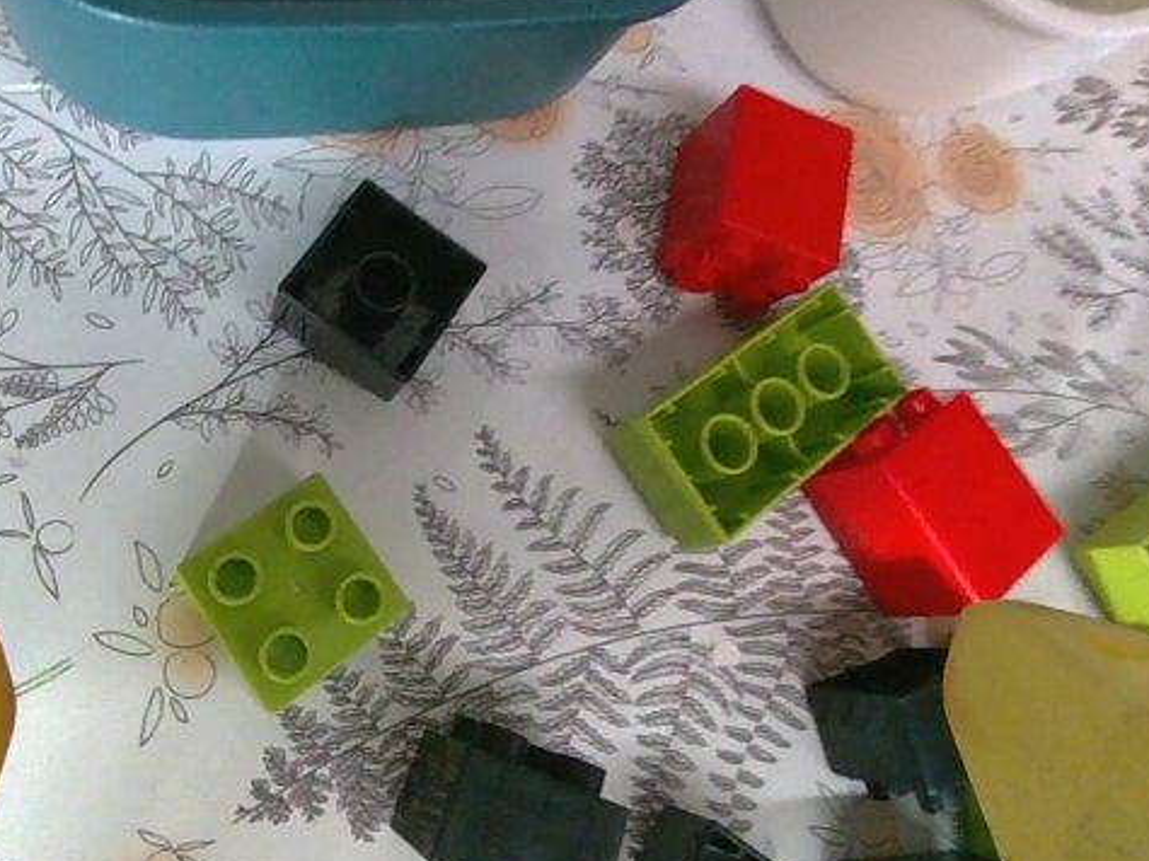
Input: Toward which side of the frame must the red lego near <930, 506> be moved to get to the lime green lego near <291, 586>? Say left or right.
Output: Left.
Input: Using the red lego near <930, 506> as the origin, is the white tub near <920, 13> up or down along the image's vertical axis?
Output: Up.
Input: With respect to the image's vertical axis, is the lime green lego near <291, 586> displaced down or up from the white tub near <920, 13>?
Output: Down.
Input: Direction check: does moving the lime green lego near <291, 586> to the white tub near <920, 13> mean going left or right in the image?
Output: Right.
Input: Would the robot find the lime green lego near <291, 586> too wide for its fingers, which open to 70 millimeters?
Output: No.
